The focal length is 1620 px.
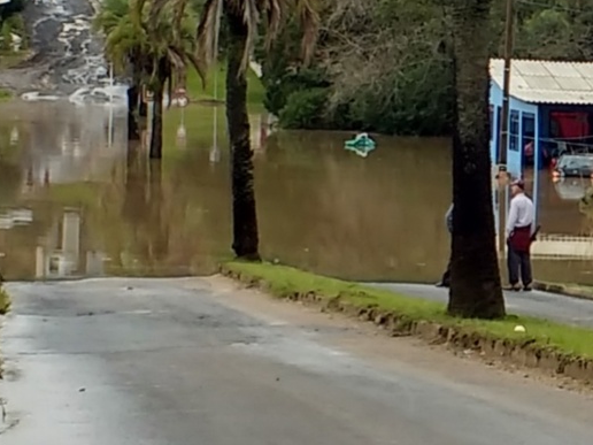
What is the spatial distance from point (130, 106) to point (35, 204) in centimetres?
2790

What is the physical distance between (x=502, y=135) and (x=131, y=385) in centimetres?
3833

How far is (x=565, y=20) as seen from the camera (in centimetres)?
7729

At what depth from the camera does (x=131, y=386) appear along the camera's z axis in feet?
47.6

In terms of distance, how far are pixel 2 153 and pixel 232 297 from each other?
3882 centimetres

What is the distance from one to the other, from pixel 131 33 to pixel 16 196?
19039mm

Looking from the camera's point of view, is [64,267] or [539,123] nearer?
[64,267]

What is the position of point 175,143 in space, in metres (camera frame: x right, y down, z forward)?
(-5.64, -3.70, 75.93)

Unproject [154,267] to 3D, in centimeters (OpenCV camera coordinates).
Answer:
(-325, 103, 3745)

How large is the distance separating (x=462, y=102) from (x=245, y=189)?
54.7 feet

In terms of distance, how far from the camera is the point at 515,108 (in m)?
68.2

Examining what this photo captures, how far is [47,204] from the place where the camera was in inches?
1953

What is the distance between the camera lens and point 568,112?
67258 mm

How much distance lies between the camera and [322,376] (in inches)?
595

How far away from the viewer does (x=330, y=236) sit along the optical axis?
147 feet

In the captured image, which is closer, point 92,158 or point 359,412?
point 359,412

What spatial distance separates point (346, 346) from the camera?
18.5m

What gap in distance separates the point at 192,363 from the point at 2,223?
94.1 feet

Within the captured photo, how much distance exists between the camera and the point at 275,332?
20.5 meters

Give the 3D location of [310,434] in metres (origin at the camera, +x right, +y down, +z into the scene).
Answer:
(0.10, 1.48, 11.39)

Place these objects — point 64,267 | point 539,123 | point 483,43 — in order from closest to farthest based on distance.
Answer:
point 483,43 → point 64,267 → point 539,123

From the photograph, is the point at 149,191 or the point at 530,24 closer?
the point at 149,191

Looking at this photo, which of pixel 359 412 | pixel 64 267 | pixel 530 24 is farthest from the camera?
pixel 530 24
